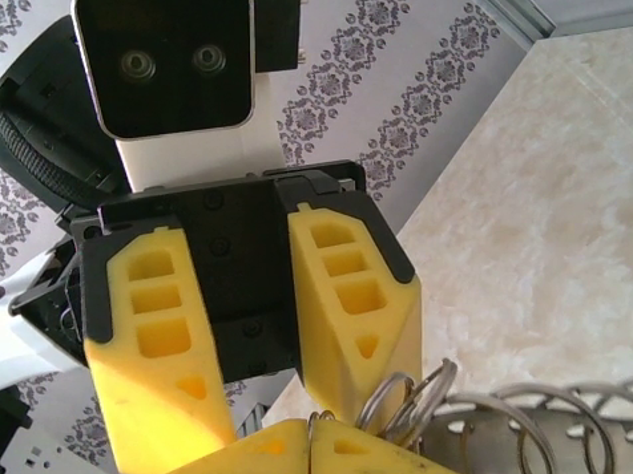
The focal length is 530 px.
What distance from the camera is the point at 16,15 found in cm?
65.3

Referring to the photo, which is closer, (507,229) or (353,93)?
(507,229)

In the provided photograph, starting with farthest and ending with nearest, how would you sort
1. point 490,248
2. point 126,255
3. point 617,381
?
point 490,248, point 617,381, point 126,255

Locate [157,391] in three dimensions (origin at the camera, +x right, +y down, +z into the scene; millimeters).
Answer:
(-30, 30, 99)

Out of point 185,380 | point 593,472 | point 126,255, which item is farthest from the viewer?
point 593,472

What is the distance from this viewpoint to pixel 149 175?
16.8cm

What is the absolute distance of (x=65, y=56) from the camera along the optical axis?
0.203 m

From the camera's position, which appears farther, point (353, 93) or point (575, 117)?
point (353, 93)

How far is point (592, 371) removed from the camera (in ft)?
1.288

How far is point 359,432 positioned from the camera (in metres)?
0.083

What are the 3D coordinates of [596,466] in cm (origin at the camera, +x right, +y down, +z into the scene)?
(18.8, 15.5, 34.8)

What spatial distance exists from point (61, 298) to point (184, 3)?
18.7cm

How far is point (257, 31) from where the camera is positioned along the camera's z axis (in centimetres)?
14.3

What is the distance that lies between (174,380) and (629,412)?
360mm

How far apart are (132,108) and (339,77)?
2.150 feet

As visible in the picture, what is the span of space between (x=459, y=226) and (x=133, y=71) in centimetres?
56.9

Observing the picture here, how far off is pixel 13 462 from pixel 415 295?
0.425 m

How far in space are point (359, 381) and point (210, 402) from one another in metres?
0.030

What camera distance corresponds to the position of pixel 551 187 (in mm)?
549

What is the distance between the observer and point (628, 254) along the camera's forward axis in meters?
0.425

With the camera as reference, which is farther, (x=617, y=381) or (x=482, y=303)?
(x=482, y=303)

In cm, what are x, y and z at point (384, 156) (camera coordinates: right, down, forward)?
(10.4, -12.3, 80.4)

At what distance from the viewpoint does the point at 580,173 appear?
1.724ft
